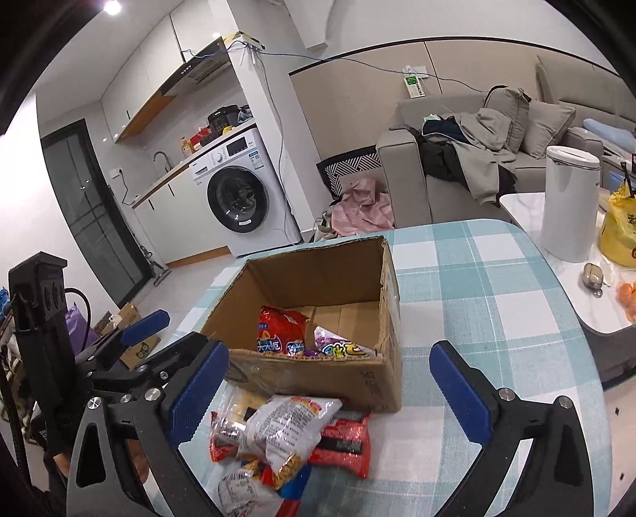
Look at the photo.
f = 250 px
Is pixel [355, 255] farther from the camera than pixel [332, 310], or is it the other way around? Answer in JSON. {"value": "pixel [332, 310]"}
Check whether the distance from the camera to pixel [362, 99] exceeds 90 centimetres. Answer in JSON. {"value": true}
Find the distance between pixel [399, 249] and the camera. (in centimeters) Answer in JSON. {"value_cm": 46}
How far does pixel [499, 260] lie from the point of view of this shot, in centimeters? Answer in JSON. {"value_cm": 34}
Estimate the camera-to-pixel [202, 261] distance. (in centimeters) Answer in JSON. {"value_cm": 242}
